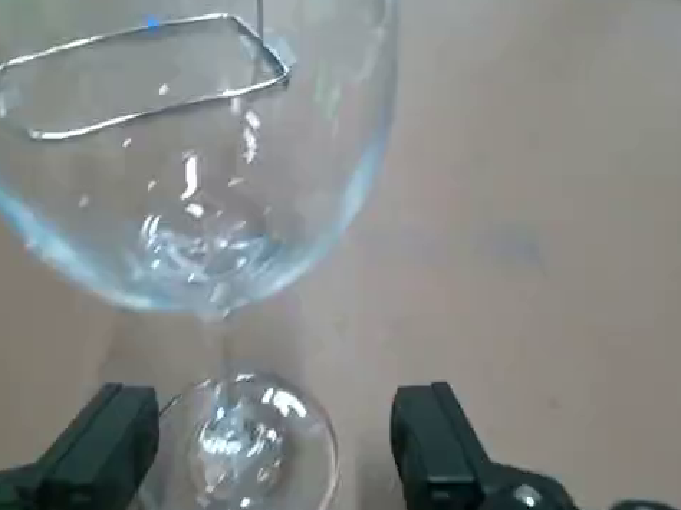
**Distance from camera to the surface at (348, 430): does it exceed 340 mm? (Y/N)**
N.

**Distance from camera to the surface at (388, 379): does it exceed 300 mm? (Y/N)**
N.

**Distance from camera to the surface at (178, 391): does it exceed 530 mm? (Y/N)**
N.

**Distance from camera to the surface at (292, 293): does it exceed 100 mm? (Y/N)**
Y.

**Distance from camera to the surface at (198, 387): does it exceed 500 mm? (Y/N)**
N.

